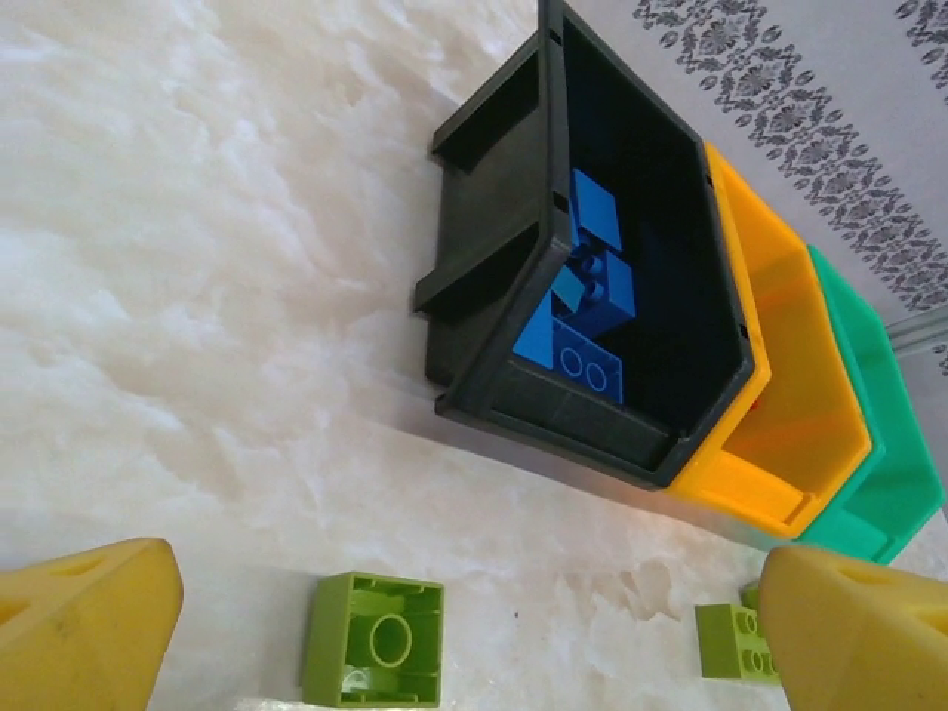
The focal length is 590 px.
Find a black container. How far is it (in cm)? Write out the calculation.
Position in the image: (616, 119)
Opposite edges: (432, 153), (735, 394)
Apparent size = √((735 − 432)² + (394 − 153)²) = 387 px
Physical size ≈ 17.6 cm
Distance = focal length × physical size / apparent size = 590 × 17.6 / 387 = 26.8 cm
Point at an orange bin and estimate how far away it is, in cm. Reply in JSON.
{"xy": [788, 443], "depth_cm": 32.5}
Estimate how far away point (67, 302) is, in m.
0.155
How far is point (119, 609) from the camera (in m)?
0.079
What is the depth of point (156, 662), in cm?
8.9
